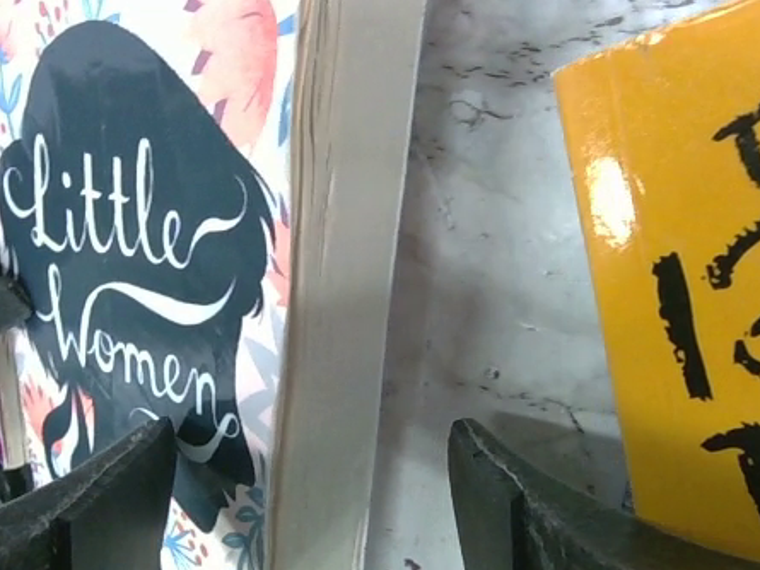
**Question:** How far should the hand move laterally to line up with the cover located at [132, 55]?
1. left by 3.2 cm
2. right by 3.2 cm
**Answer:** 1.

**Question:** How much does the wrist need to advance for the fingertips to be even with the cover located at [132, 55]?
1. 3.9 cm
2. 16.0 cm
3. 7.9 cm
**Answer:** 1.

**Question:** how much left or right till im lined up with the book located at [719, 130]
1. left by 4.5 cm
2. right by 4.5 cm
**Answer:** 2.

